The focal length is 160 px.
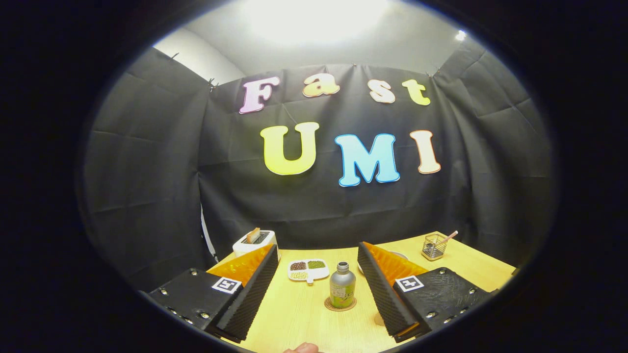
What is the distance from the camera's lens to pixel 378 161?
792mm

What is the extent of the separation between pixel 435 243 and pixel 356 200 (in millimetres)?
450

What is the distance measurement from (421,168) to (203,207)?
131.5 cm

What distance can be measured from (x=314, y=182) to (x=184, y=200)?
75.9 cm

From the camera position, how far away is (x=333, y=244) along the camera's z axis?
0.768 meters

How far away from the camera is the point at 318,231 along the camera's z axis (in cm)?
77.3

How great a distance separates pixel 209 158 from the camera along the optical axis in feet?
2.608

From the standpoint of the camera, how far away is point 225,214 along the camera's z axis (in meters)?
0.786

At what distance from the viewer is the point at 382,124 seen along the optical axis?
2.635ft

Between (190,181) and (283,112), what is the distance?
719 millimetres

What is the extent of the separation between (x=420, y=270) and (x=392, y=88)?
3.819ft

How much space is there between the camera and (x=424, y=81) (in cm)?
81.7

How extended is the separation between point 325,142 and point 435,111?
86.3 centimetres

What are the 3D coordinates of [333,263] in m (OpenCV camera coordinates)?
(0.058, 0.370, 0.571)

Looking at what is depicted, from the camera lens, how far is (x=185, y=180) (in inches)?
27.09

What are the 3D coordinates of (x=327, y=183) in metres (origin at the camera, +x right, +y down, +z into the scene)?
(0.037, 0.001, 0.787)

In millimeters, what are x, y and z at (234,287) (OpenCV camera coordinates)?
(-47, 67, 61)

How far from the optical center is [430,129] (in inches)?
31.51
